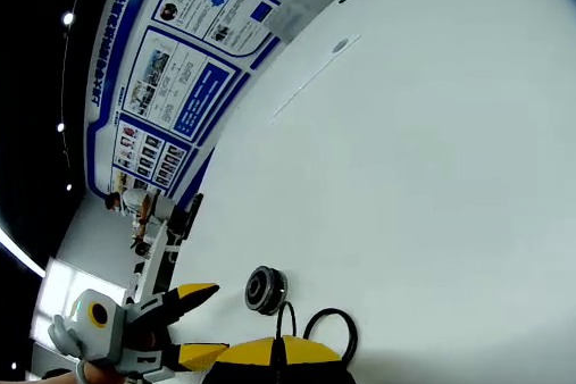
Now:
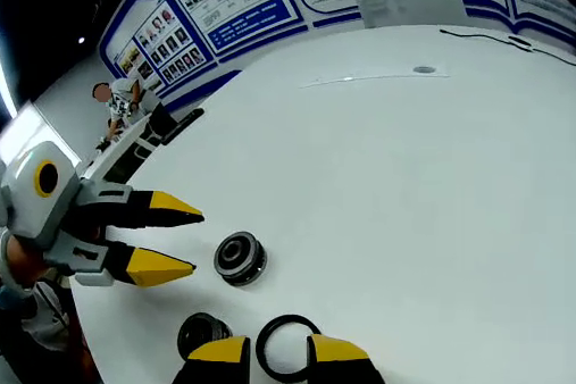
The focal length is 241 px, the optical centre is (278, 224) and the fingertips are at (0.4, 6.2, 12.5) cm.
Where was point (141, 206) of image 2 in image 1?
[174, 300]
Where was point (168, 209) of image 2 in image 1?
[193, 292]
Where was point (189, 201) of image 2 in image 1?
[204, 280]
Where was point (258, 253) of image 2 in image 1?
[275, 278]
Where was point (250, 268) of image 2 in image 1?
[273, 293]
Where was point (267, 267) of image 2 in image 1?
[289, 285]
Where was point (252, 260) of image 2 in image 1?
[271, 285]
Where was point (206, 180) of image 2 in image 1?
[224, 247]
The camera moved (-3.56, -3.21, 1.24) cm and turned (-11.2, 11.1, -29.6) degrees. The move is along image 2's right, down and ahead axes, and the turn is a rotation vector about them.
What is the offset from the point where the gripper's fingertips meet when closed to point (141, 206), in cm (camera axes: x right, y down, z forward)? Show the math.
In image 1: (174, 300)
Lens distortion: large, but it has little effect on this depth
Corrected for the turn = (174, 300) rotated by (11.2, -11.1, 29.6) degrees = (102, 180)
Shift in x = 102 − 141 = -39 px
Pixels from centre = 102 − 278 = -176 px
Depth = (focal length × move right − pixels from centre × move ahead) ÷ shift = (241 × (-3.56) − (-176) × 1.24) ÷ (-39) = (-857.96 − (-218.24)) ÷ (-39) = -639.72 ÷ (-39) = 16.4 cm
Right of the camera ≈ -10.6 cm
Down from the camera ≈ -1.4 cm
Offset = (right, down, depth) − fingertips = (-10.6, -1.4, 16.4) − (0.4, 6.2, 12.5) = (-11.0, -7.6, 3.9) cm
Between the fingers? no
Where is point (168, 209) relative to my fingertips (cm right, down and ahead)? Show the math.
In image 1: (193, 292)
Lens distortion: small
Corrected for the turn = (193, 292) rotated by (11.2, -11.1, 29.6) degrees = (127, 183)
Shift in x = 127 − 168 = -41 px
Pixels from centre = 127 − 278 = -151 px
Depth = (focal length × move right − pixels from centre × move ahead) ÷ shift = (241 × (-3.56) − (-151) × 1.24) ÷ (-41) = (-857.96 − (-187.24)) ÷ (-41) = -670.72 ÷ (-41) = 16.4 cm
Right of the camera ≈ -8.1 cm
Down from the camera ≈ -1.1 cm
Offset = (right, down, depth) − fingertips = (-8.1, -1.1, 16.4) − (0.4, 6.2, 12.5) = (-8.5, -7.3, 3.9) cm
Between the fingers? no
